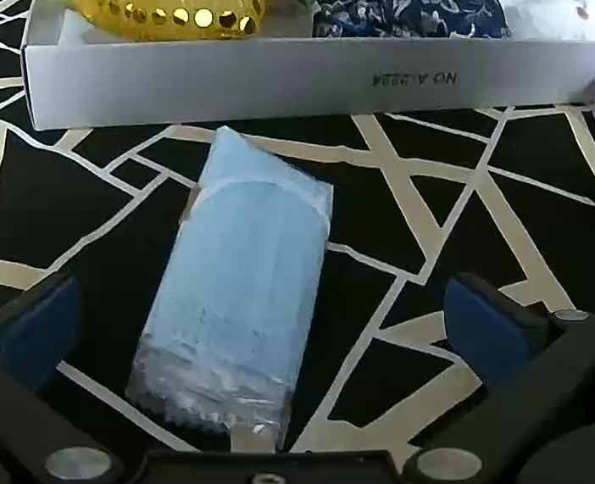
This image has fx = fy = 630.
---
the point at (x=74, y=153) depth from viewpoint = 21.1 cm
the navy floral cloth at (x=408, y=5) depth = 25.4 cm
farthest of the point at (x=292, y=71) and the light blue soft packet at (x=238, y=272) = The point at (x=292, y=71)
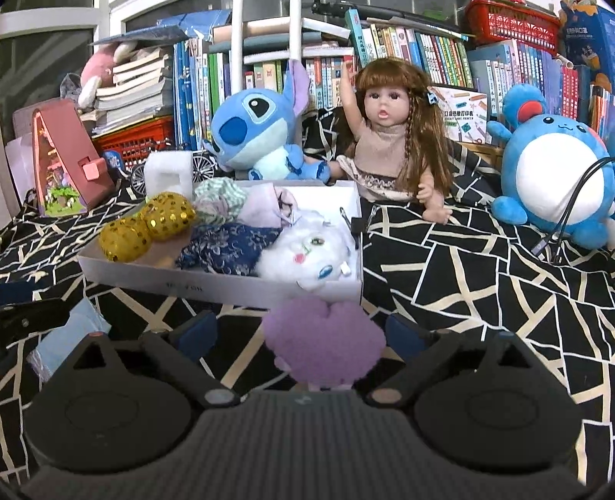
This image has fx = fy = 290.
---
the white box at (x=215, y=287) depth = 21.9 cm
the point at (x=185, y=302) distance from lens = 23.3 cm
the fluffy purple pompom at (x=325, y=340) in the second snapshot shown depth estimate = 16.2 cm
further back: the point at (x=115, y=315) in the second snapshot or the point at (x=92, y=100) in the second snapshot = The point at (x=92, y=100) in the second snapshot
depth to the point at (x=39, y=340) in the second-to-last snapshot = 11.2 cm
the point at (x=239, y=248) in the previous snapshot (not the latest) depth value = 15.7 cm
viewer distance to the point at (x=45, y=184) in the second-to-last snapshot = 19.7 cm
